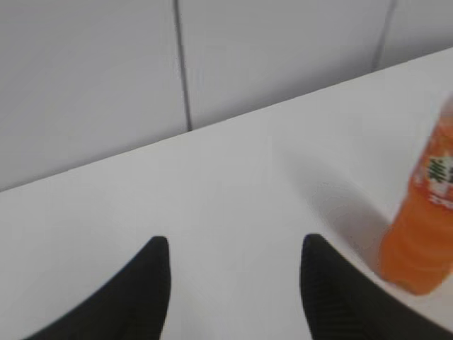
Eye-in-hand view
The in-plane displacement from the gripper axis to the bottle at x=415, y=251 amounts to 153mm right and 100mm down.
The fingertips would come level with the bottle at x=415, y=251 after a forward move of 145mm.
